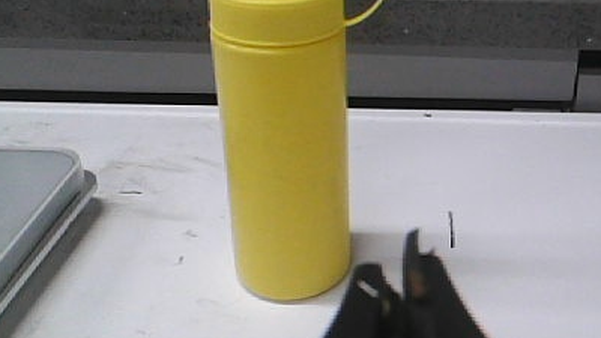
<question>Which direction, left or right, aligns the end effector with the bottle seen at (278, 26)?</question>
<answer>left</answer>
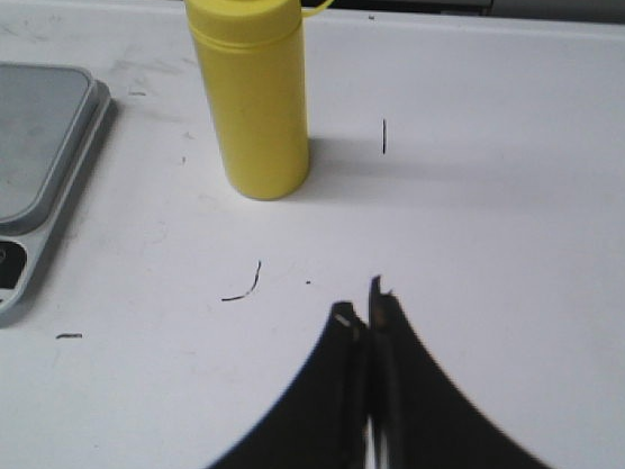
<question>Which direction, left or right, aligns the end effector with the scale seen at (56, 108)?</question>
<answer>left</answer>
